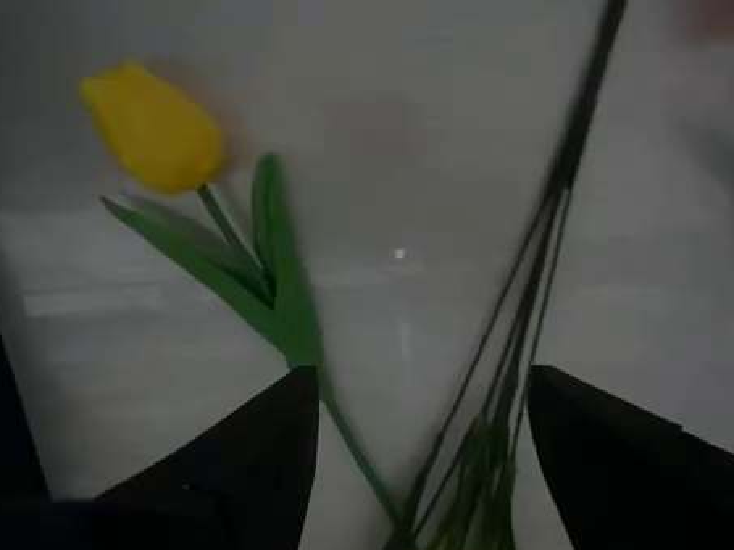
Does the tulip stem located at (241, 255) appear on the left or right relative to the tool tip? left
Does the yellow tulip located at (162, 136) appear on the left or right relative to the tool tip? left
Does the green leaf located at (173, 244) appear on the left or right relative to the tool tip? left
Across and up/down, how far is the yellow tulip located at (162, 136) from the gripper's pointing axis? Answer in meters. 0.085 left, 0.046 up
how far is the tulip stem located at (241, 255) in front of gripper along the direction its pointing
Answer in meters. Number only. 0.112
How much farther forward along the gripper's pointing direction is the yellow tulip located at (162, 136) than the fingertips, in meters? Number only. 0.089
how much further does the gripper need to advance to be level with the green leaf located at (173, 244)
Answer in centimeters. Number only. 11.1
